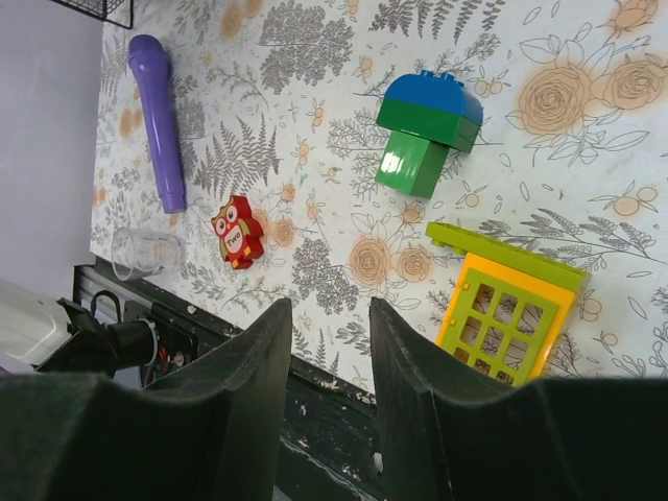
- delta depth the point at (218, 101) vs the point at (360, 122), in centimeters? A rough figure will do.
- 13 centimeters.
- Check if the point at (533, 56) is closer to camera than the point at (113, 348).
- Yes.
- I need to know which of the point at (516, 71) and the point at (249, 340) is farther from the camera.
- The point at (516, 71).
